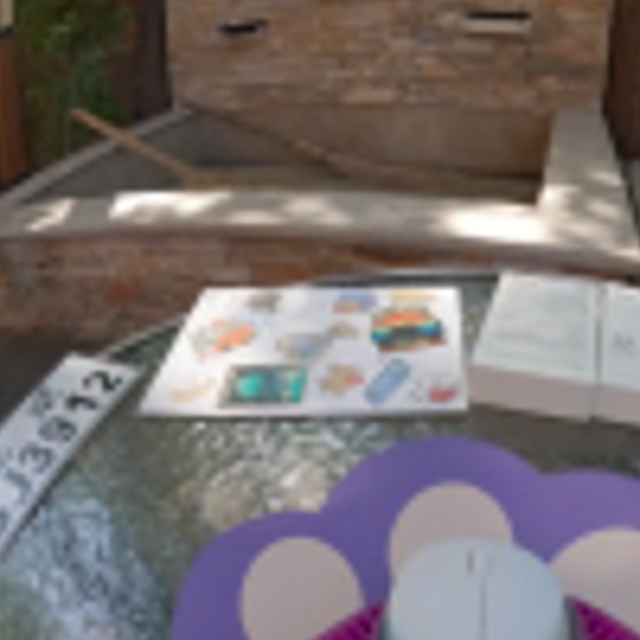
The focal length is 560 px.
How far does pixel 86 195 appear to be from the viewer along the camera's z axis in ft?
8.69

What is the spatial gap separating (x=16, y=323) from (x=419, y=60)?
231.1cm

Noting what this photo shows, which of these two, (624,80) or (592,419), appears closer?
(592,419)

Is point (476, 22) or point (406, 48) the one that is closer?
point (476, 22)

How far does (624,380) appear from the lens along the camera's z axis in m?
0.28

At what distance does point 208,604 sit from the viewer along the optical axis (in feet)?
0.75

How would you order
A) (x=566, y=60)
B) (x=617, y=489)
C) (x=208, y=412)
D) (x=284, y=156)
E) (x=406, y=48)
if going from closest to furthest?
(x=617, y=489) < (x=208, y=412) < (x=566, y=60) < (x=406, y=48) < (x=284, y=156)

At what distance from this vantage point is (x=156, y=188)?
3085 mm

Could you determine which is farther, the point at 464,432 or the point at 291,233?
the point at 291,233

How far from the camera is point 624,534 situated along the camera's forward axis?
220 millimetres

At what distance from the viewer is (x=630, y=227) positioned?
1.16 meters

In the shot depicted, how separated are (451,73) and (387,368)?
2782mm

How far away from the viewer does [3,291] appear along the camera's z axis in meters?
2.01

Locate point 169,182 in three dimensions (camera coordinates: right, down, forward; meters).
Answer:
(-0.922, -0.818, 3.172)

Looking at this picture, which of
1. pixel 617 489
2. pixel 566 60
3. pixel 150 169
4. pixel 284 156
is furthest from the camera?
pixel 284 156

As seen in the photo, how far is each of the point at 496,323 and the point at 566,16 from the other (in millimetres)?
2728

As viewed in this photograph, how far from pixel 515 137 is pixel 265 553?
2.93 meters

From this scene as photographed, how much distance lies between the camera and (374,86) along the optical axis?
2918mm

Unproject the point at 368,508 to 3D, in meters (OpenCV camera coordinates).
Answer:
(0.021, 0.091, 0.263)

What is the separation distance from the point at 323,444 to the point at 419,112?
9.511 feet

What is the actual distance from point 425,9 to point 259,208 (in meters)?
1.88

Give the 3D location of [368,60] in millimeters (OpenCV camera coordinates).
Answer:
(179, -1430, 2854)

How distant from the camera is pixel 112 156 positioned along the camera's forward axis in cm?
277.8
